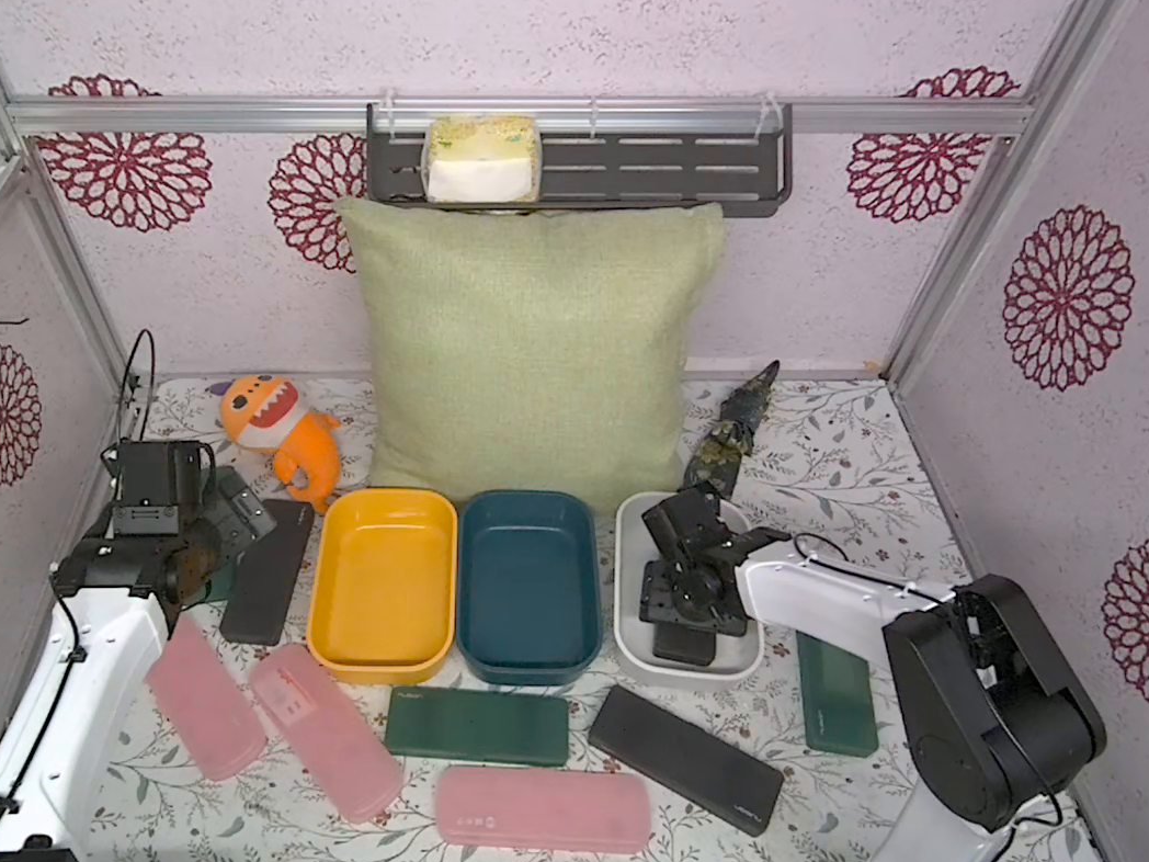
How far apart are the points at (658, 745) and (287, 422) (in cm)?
60.8
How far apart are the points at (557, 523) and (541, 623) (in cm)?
12.4
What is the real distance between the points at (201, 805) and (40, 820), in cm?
46.4
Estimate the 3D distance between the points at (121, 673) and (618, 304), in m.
0.610
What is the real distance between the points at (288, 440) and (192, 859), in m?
0.505
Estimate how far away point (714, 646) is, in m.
0.932
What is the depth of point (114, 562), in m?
0.567
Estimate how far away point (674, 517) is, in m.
0.784
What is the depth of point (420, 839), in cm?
82.6
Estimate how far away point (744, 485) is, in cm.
111.7
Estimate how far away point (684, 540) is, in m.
0.779
